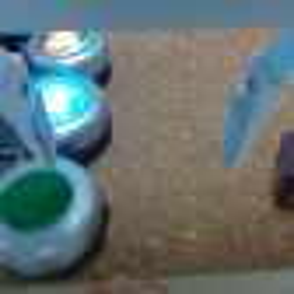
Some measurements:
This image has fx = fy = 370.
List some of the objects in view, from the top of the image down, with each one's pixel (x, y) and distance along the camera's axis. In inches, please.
1. blue light button: [64, 99]; 10.2 in
2. green push button: [40, 197]; 8.4 in

